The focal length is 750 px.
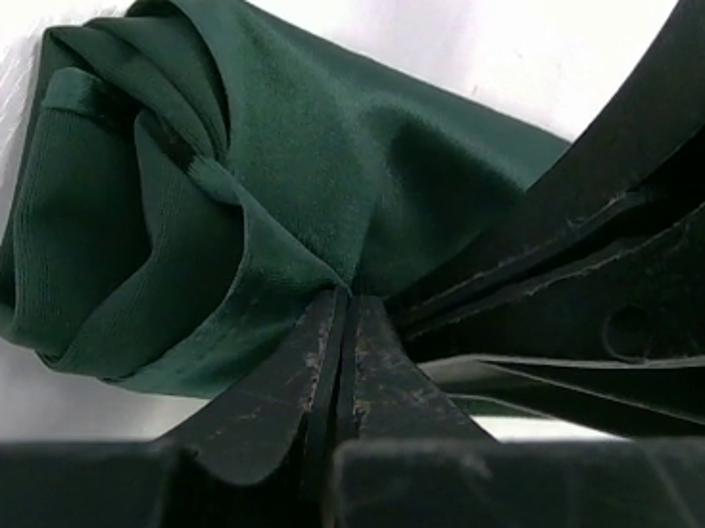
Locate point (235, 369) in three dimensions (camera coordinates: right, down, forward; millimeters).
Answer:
(-23, 21, 151)

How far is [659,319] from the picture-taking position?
4.07 inches

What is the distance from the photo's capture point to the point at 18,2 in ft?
0.470

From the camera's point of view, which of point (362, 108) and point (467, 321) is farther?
point (362, 108)

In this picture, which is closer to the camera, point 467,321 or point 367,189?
point 467,321

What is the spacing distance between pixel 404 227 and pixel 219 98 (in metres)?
0.054

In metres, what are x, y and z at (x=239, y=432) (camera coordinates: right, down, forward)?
(-0.012, 0.018, 0.082)

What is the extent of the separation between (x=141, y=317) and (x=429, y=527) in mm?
113

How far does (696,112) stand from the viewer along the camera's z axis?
0.095 metres

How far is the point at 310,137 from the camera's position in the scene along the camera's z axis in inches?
6.32

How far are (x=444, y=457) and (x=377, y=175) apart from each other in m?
0.140

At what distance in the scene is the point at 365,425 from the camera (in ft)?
0.272

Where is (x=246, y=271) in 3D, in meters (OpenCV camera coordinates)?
(-0.019, 0.001, 0.134)

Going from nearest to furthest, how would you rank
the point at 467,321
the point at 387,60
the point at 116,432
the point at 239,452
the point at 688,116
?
the point at 239,452 < the point at 688,116 < the point at 467,321 < the point at 116,432 < the point at 387,60

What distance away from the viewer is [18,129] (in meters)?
0.146

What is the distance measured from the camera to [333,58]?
172 mm

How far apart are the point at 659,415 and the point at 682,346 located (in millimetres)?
53

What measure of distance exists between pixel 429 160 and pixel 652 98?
0.079m

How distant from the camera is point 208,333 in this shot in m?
0.136

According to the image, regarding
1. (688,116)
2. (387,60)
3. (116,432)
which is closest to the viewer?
(688,116)

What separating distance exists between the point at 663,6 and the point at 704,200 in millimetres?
217

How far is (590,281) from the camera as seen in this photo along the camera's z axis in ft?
0.380

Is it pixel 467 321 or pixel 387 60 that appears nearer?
pixel 467 321
